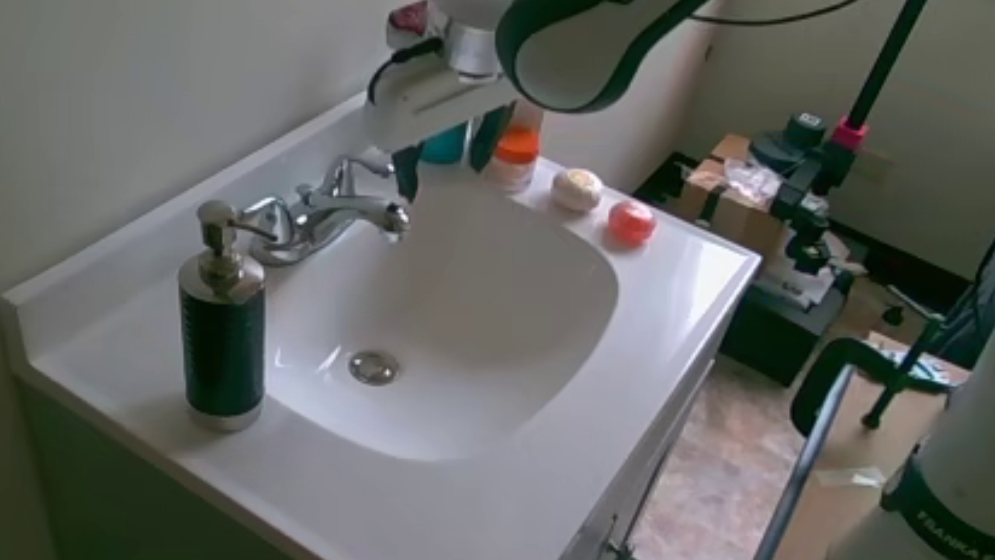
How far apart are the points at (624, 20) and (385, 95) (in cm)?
23.5
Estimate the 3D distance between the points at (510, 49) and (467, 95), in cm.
17.9
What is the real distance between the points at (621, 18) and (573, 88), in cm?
5.8
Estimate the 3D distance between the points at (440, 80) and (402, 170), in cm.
12.5
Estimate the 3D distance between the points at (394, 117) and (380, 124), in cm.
1.6
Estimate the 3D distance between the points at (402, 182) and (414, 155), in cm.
5.3
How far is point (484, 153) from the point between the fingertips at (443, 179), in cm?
4.9
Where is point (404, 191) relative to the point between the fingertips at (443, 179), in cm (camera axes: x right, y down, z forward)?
-3.8, 1.7, -2.9
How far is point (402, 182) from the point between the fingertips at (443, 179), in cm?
5.6
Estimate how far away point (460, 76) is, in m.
0.81
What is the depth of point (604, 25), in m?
0.63
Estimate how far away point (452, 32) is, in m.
0.77
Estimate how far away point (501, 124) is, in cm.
93.0
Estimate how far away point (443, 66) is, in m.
0.80
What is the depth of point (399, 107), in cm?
79.5
